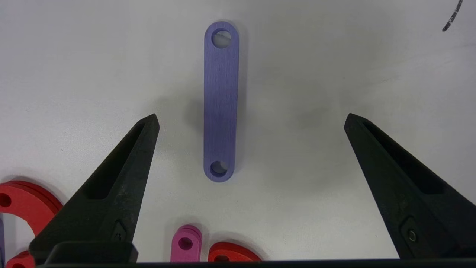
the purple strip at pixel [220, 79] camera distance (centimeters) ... 13
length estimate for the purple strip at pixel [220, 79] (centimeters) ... 9
